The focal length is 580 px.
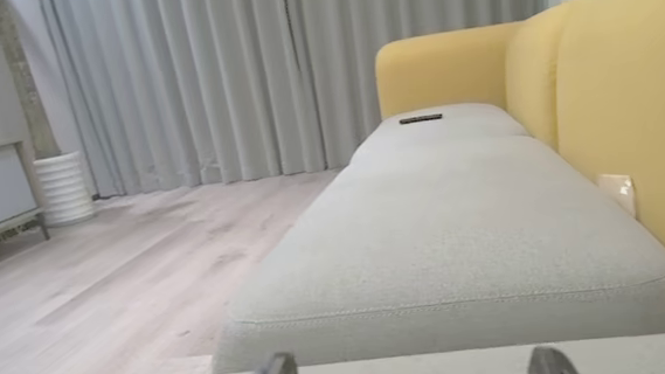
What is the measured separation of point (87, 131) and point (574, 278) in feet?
13.161

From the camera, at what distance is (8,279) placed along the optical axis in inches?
95.56

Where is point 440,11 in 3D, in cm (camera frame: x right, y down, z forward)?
(63.6, -100.3, 361.7)

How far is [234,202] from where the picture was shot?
3258mm

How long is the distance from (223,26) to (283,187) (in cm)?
107.5

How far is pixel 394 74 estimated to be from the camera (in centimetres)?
291.3

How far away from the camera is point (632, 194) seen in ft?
2.807

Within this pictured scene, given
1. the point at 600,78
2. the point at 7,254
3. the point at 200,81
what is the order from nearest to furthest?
1. the point at 600,78
2. the point at 7,254
3. the point at 200,81

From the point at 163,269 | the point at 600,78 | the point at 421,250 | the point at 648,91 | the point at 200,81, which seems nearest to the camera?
the point at 421,250

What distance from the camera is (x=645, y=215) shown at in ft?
2.597

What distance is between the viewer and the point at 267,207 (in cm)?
298.7

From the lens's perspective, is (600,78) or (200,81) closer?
(600,78)

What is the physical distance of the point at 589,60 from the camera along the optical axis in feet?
3.798

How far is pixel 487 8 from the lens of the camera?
3.567 metres

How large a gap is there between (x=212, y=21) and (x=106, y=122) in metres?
0.962

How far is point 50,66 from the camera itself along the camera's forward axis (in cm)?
401.9

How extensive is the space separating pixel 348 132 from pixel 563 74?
2.435 metres

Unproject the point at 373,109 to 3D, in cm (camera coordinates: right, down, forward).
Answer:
(26.2, -46.8, 378.8)

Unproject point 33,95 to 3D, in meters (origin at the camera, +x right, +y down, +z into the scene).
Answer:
(-1.563, -0.454, 3.415)

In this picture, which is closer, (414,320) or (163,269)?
(414,320)

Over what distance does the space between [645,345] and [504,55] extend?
2.493m

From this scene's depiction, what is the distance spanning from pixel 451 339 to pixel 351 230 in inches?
10.55

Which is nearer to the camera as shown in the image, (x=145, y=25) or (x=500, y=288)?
(x=500, y=288)
